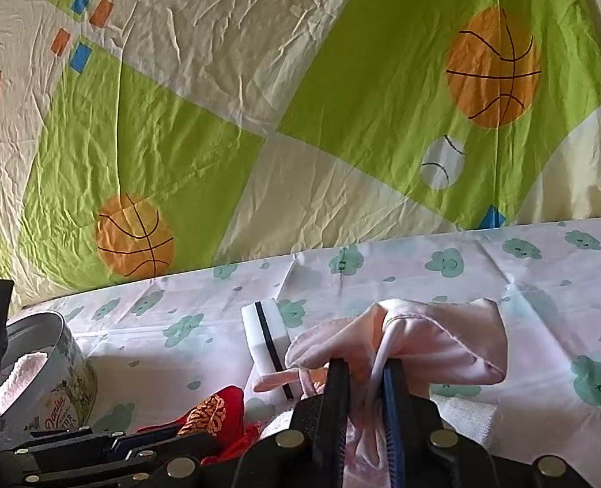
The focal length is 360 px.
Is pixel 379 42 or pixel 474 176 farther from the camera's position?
pixel 474 176

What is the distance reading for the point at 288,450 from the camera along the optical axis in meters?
0.069

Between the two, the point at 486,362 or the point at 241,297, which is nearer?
the point at 486,362

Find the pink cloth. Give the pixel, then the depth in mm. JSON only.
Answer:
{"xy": [433, 343], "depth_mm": 108}

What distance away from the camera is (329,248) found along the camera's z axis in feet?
1.578

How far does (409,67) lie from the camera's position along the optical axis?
38.5 cm

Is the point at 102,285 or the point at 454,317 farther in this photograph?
the point at 102,285

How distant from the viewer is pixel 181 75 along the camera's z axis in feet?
1.323

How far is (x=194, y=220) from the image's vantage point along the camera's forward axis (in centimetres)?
49.2

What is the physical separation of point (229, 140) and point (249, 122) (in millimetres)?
35

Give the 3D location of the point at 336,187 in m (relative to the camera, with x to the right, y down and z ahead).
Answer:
(0.046, -0.075, 0.463)

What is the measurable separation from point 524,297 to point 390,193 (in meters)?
0.230

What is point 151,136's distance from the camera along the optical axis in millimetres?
436

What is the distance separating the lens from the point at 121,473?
0.112m

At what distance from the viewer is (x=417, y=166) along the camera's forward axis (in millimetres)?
430

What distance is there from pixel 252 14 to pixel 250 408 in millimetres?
421

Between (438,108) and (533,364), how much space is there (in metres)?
0.326

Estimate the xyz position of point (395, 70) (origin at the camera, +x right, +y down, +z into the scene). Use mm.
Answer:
(107, -218, 390)
